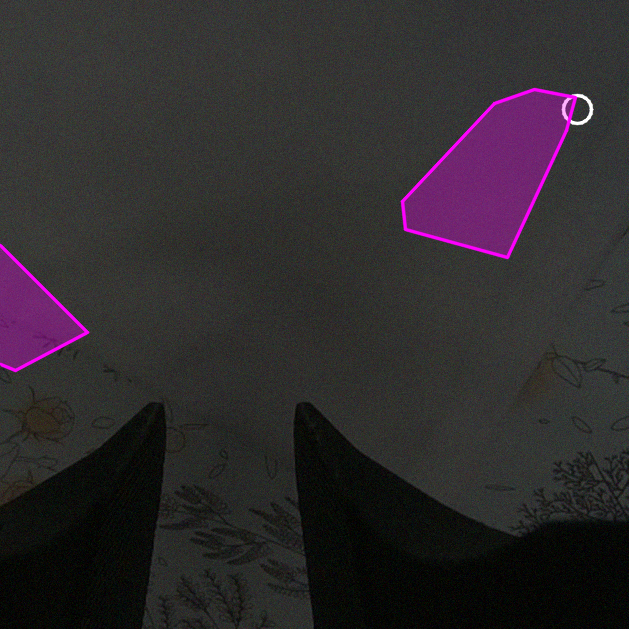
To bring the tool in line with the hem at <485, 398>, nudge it right.
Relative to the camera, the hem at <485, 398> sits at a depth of 7.5 inches.
